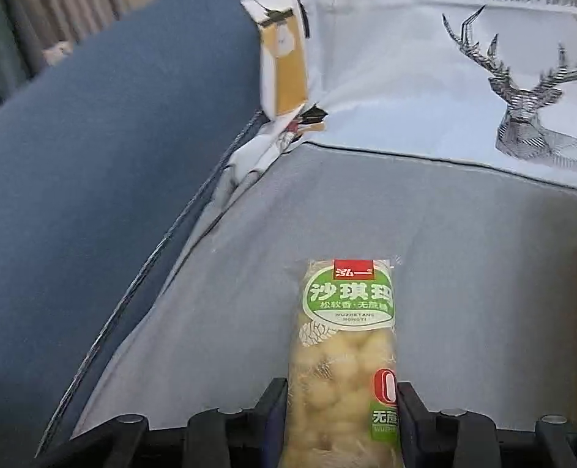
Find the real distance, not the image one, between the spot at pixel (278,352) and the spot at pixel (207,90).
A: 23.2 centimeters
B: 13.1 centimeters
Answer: A
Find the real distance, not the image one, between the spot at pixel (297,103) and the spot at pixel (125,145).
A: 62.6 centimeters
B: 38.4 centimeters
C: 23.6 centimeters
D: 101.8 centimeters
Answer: C
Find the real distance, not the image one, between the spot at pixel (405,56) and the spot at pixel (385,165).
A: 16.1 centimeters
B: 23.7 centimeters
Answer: A
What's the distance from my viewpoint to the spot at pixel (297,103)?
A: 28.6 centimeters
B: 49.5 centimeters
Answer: B
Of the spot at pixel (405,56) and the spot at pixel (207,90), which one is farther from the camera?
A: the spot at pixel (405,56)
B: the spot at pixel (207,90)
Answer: A
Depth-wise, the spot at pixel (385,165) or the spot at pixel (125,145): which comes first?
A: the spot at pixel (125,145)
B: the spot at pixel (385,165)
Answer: A
